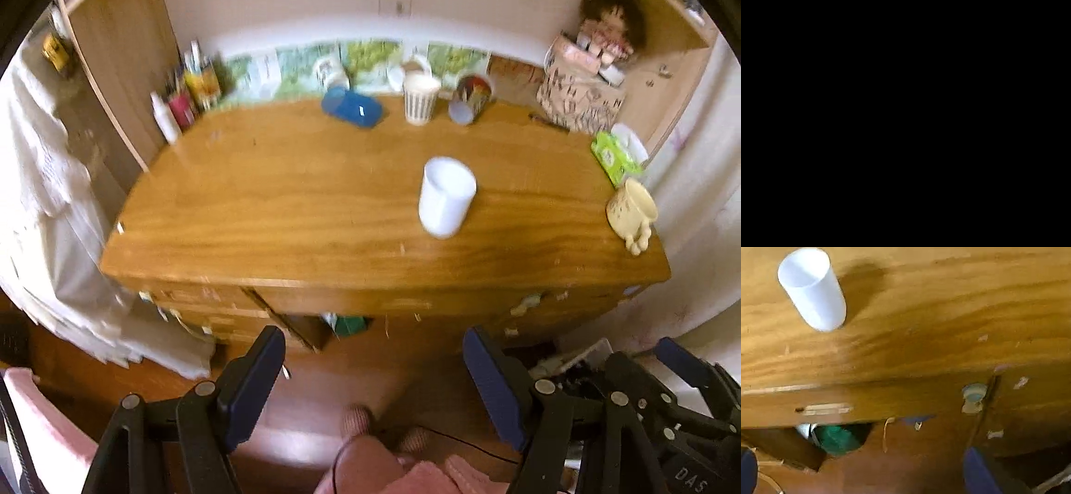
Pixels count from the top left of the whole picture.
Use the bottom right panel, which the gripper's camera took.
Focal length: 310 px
For the white plastic cup located at [813, 295], the width is 5 centimeters.
The scene depth at the white plastic cup located at [813, 295] is 32 centimeters.
